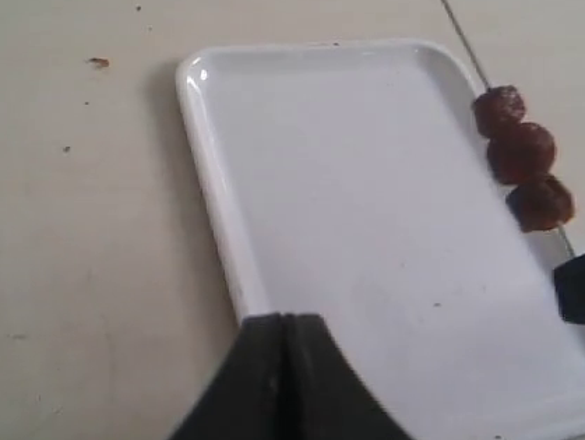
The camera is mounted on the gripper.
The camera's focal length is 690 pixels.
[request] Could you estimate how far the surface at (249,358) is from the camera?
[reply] The surface at (249,358) sits 100 millimeters from the camera.
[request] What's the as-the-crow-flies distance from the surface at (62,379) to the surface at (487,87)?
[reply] The direct distance between the surface at (62,379) and the surface at (487,87) works out to 330 millimeters.
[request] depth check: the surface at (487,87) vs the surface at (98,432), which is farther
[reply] Between the surface at (487,87) and the surface at (98,432), the greater distance from the camera belongs to the surface at (487,87).
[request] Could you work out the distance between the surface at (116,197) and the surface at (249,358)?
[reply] The Euclidean distance from the surface at (116,197) to the surface at (249,358) measures 263 millimeters.
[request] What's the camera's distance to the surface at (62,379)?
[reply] The surface at (62,379) lies at roughly 290 millimeters from the camera.
